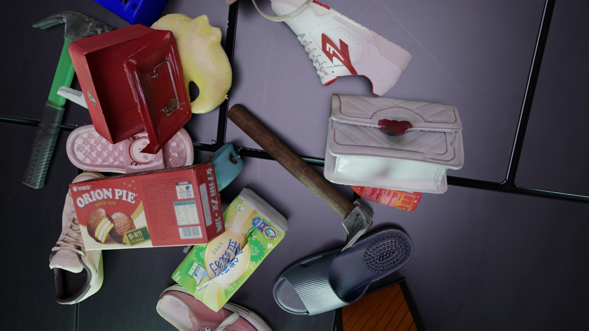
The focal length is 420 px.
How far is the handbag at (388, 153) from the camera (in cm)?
65.3
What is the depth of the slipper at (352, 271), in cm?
72.3
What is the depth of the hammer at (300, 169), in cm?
65.2
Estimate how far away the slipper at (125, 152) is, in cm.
72.3
